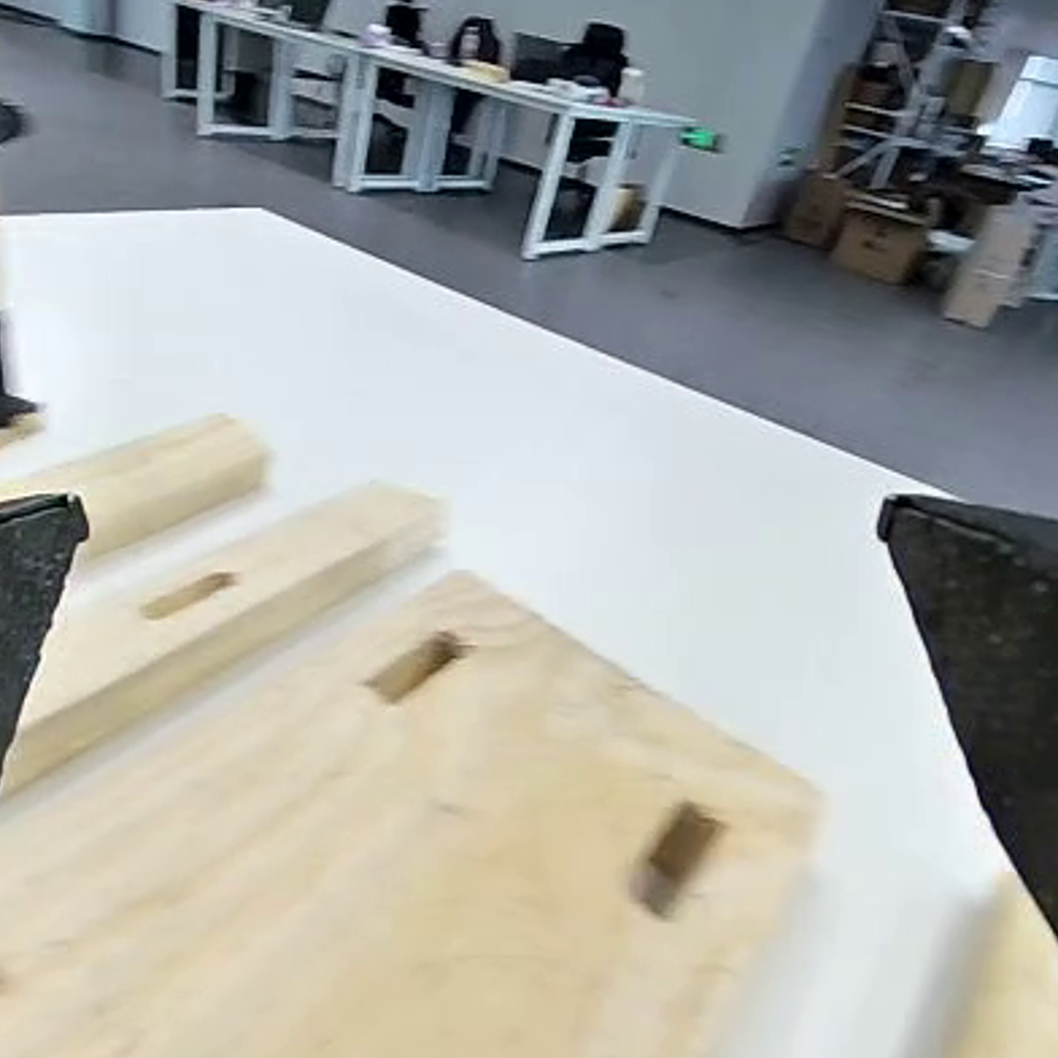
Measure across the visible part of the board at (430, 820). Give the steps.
True size ≈ 20.4 cm
Opposite edges: (1, 820), (819, 820)
Size in pixels = 819 - 1 = 818 px
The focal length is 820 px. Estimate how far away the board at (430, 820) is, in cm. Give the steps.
Distance = focal length × true size / size in pixels = 820 × 20.4 / 818 = 20.4 cm
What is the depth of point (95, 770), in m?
0.216
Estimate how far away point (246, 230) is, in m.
0.699
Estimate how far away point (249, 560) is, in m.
0.271
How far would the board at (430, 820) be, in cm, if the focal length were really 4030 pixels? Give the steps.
Distance = focal length × true size / size in pixels = 4030 × 20.4 / 818 = 100.5 cm
